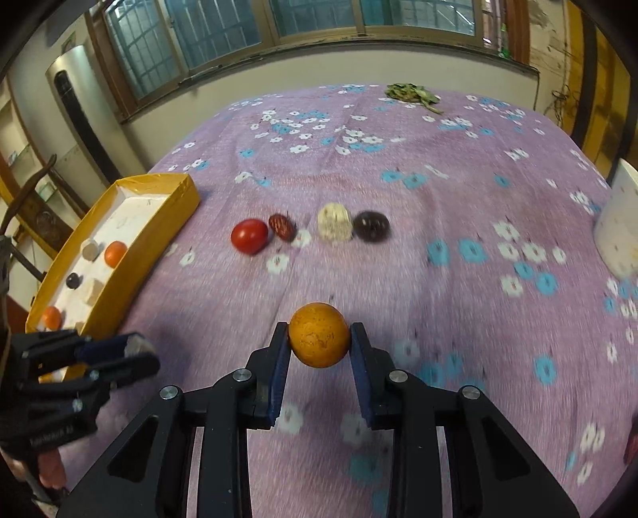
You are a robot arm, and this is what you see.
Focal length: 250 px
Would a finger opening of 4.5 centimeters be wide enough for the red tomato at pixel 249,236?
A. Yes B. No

A.

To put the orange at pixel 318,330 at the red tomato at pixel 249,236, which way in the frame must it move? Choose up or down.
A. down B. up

B.

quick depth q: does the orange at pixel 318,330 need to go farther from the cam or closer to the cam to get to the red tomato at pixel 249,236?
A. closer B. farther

B.

